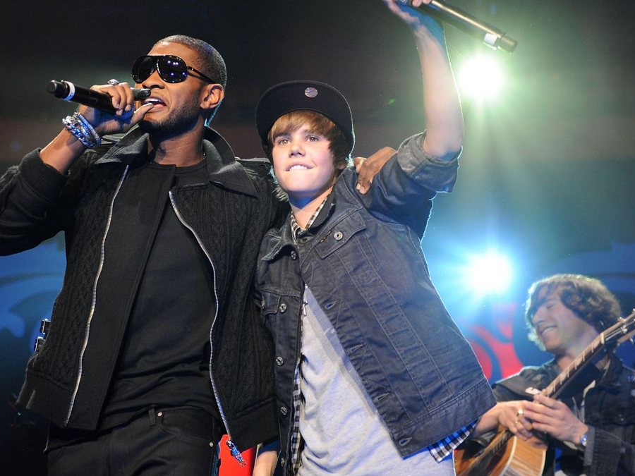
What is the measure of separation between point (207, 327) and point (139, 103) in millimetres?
867

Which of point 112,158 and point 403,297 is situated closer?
point 403,297

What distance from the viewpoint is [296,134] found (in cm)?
232

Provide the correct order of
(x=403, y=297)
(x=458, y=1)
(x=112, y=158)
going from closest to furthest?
(x=403, y=297)
(x=112, y=158)
(x=458, y=1)

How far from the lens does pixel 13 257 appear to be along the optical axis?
640cm

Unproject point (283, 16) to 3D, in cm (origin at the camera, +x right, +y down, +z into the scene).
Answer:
(-30, -200, 586)

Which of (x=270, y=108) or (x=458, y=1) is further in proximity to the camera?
(x=458, y=1)

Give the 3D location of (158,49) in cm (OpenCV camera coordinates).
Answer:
(-67, -80, 270)

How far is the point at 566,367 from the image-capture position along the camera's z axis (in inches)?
173

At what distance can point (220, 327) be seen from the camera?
2282 millimetres

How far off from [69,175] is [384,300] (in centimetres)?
129

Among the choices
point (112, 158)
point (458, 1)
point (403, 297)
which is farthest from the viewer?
point (458, 1)

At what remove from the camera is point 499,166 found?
238 inches

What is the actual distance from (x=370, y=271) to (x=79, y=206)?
1126 millimetres

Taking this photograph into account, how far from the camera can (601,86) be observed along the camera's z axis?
601 cm

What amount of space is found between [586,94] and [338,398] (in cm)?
495

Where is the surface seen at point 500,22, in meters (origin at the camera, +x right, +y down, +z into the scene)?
(1.61, -1.90, 5.83)

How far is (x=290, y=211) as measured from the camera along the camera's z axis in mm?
2594

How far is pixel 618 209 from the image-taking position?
5.87 meters

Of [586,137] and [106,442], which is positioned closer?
[106,442]

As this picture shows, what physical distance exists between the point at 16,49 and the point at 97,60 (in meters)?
0.77

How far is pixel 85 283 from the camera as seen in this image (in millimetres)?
2209

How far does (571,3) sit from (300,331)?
4.69m
